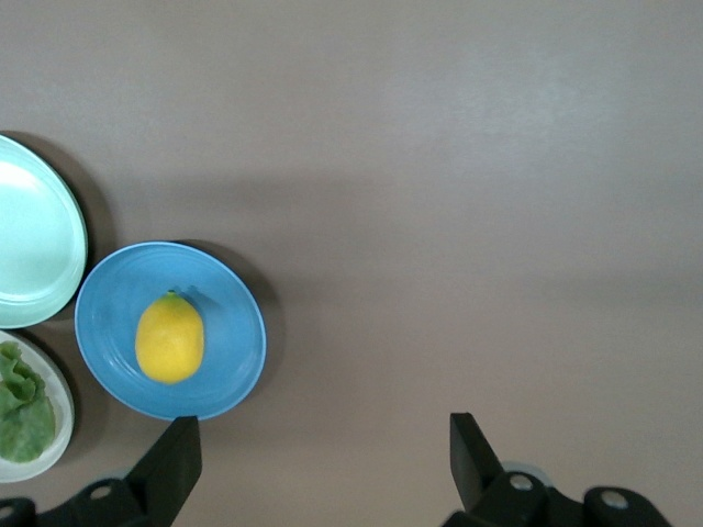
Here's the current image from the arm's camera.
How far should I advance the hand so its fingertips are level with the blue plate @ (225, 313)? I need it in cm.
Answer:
26.9 cm forward.
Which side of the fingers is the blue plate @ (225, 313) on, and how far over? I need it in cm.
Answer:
Just about 11.7 cm to the left.
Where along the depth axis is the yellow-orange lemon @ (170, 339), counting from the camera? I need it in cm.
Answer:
The yellow-orange lemon @ (170, 339) sits about 39.1 cm away.
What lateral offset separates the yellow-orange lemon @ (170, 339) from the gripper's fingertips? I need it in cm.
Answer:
Best guess: 15.6 cm to the left.
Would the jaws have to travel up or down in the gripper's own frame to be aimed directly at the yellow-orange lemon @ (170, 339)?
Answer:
For pointing at the yellow-orange lemon @ (170, 339), the required vertical shift in the gripper frame is down.
